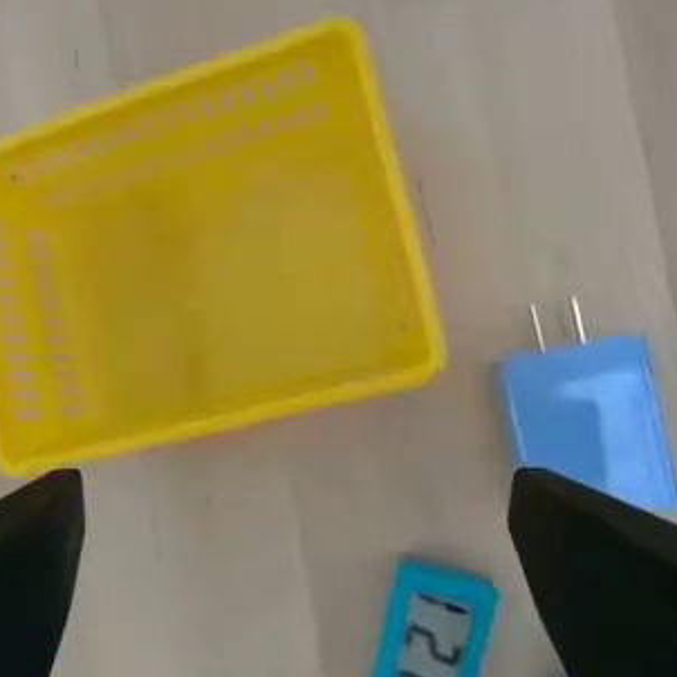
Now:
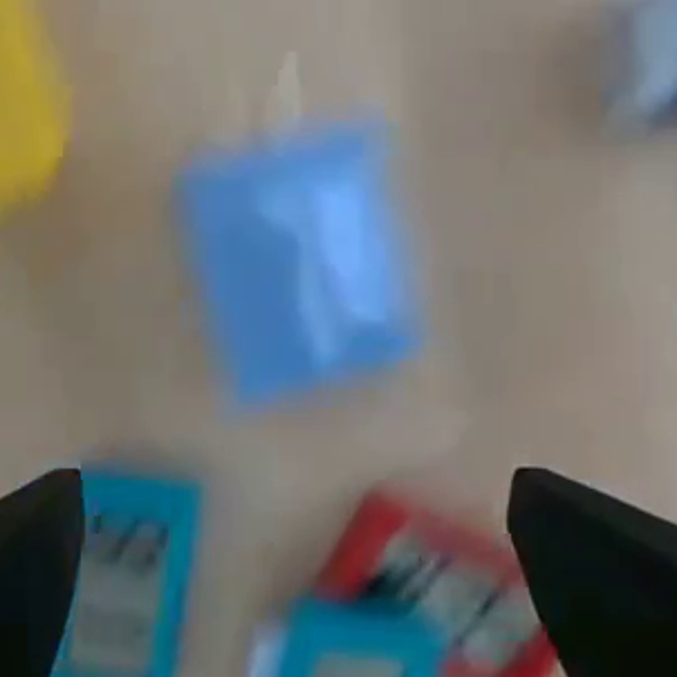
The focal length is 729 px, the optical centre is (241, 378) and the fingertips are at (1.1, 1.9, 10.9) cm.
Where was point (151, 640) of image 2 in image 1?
out of view
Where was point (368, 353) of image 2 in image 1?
[644, 497]
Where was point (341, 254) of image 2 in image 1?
[624, 424]
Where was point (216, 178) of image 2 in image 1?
[530, 367]
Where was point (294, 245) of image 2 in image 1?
[587, 415]
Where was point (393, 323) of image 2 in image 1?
[663, 477]
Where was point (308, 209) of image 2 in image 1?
[598, 389]
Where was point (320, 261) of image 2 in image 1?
[608, 428]
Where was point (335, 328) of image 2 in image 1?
[618, 477]
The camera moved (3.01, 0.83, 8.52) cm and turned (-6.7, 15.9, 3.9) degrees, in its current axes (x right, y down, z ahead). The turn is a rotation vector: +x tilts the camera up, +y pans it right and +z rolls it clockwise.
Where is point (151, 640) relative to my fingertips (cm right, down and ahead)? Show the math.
Match in image 1: out of view, so can't triangulate
Estimated depth ≈ 18.8 cm
Right of the camera = (x - centre x) * depth / focal length = (151 - 241) * 18.8 / 729 = -2.3 cm
Down from the camera = (y - centre y) * depth / focal length = (640 - 378) * 18.8 / 729 = 6.8 cm
Offset = (right, down, depth) - fingertips = (-2.3, 6.8, 18.8) - (1.1, 1.9, 10.9) = (-3.4, 4.9, 7.9) cm
Would closing now pinch that exact spot? no
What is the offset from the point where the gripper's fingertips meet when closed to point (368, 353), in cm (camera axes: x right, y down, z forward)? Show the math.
Match in image 1: (644, 497)
Lens distortion: too large to triangulate
Estimated depth ≈ 16.7 cm
Right of the camera = (x - centre x) * depth / focal length = (368 - 241) * 16.7 / 729 = 2.9 cm
Down from the camera = (y - centre y) * depth / focal length = (353 - 378) * 16.7 / 729 = -0.6 cm
Offset = (right, down, depth) - fingertips = (2.9, -0.6, 16.7) - (1.1, 1.9, 10.9) = (1.8, -2.5, 5.8) cm
Would closing now pinch that exact spot? no
